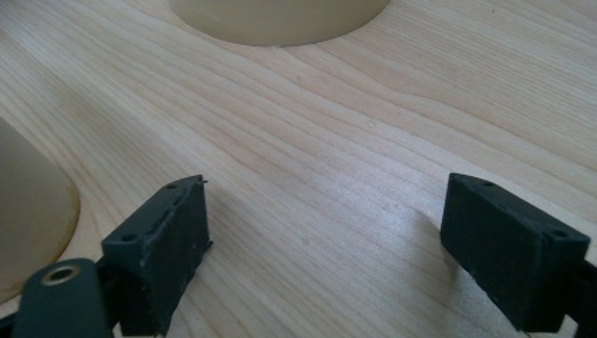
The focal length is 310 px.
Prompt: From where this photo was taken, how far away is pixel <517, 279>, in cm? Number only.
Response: 6.3

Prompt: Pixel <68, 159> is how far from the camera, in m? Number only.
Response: 0.118

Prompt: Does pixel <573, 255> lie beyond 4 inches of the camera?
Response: no

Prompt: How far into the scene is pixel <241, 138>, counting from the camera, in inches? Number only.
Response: 4.8

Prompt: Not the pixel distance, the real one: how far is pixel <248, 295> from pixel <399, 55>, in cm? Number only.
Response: 12.3

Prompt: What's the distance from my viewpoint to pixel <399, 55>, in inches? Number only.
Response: 5.7

